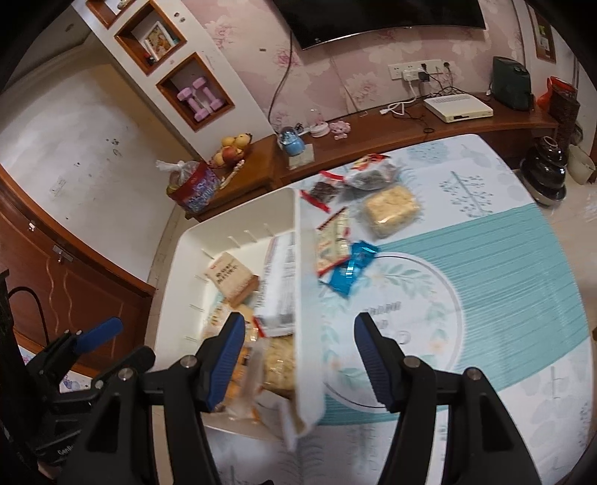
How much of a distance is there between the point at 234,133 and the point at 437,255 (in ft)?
3.883

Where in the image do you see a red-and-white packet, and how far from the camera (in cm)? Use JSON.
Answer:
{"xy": [331, 238], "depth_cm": 31.0}

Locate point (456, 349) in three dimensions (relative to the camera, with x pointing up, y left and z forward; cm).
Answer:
(-10.4, -17.7, 19.7)

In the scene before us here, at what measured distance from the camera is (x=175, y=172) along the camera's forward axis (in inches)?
35.85

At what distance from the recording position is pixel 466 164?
29.9cm

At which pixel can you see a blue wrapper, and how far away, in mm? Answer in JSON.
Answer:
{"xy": [353, 267], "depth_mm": 287}

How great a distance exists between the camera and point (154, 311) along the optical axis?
5.141 feet

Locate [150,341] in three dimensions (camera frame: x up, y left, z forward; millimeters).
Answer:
(-659, 1155, 1415)

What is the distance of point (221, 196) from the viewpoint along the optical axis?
37.00 inches

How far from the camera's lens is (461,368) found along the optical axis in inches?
7.18

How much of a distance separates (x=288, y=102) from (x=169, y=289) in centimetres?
114.5

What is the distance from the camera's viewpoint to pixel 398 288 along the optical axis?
26.5cm

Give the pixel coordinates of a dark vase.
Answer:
[546,172]

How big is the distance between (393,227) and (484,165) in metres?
0.233

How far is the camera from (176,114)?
0.919 m

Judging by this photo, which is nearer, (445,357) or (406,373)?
(406,373)

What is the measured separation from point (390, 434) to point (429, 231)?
0.266 m

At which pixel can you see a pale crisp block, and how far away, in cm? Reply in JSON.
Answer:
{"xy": [390, 208], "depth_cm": 29.3}

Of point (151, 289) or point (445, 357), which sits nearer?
point (445, 357)

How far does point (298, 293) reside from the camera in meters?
0.227

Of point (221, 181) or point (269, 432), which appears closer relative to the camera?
point (269, 432)
